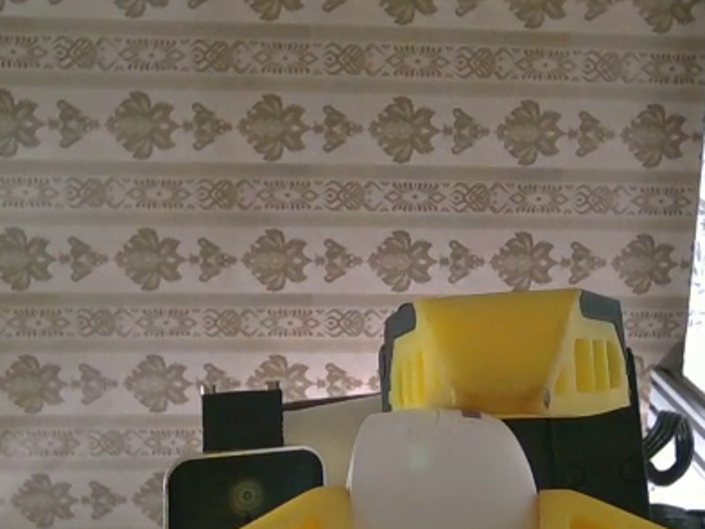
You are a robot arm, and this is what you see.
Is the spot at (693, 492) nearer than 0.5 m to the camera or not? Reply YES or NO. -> NO
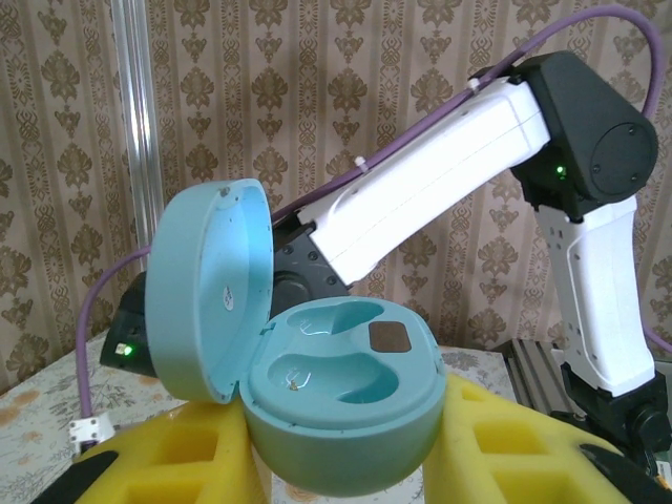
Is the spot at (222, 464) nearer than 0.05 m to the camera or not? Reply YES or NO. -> NO
